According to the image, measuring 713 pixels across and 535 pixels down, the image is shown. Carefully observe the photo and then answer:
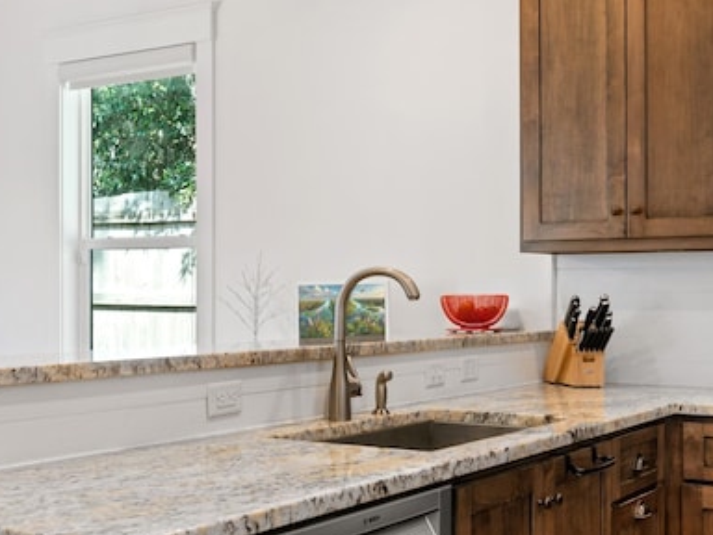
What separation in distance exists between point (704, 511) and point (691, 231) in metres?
0.88

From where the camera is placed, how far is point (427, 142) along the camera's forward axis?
4302 millimetres

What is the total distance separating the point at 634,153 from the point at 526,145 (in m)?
0.37

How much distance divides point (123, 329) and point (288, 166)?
130 cm

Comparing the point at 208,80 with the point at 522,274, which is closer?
the point at 522,274

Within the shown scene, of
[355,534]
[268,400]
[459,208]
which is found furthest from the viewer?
[459,208]

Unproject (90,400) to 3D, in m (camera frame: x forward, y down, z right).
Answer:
(2.08, 0.26, -0.52)

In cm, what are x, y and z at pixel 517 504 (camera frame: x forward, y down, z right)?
(233, 51, 35)

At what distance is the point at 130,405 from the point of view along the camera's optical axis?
217 cm

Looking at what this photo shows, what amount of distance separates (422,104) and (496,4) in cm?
47

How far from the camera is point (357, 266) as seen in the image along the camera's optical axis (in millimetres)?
4440

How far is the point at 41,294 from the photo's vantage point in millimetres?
5397

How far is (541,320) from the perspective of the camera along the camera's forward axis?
4005 millimetres

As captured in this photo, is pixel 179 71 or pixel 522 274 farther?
pixel 179 71

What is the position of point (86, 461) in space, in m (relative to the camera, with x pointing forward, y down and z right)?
(2.02, 0.37, -0.51)

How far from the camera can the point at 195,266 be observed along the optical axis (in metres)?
4.99

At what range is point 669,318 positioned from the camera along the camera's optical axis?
3.84m

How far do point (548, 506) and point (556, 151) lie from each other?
1.52 m

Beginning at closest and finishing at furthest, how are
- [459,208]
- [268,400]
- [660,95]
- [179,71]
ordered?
[268,400] < [660,95] < [459,208] < [179,71]

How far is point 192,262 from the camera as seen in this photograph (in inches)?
200

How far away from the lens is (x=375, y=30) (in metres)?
4.45

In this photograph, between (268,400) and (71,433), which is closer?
(71,433)

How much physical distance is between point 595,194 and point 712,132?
408mm
